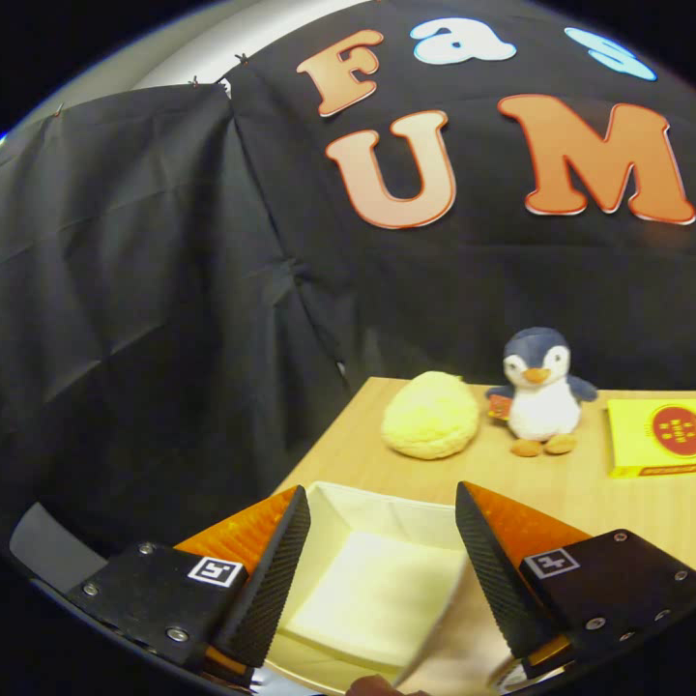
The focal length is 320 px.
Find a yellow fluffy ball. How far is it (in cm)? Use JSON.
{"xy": [430, 416], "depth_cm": 47.4}
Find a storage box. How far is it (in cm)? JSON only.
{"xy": [375, 570], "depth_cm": 33.1}
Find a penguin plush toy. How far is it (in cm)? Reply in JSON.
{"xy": [539, 391], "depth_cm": 44.0}
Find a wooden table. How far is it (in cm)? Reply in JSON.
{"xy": [617, 503], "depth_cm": 31.9}
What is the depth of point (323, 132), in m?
0.604
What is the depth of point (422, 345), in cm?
90.1
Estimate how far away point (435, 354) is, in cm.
89.3
